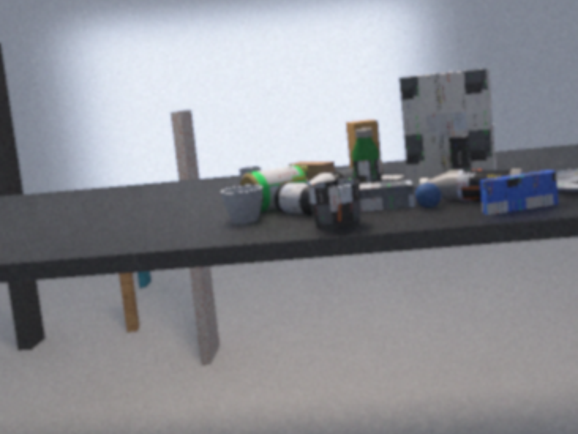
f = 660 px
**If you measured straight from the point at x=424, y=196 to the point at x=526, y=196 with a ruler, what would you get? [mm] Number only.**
159

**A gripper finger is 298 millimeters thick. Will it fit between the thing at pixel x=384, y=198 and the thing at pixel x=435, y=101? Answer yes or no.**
no

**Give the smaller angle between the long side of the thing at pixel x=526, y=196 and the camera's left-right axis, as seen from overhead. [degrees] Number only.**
12

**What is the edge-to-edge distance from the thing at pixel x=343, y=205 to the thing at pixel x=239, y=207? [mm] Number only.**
97

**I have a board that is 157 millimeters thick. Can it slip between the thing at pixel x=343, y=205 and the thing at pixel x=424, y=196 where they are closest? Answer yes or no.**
no

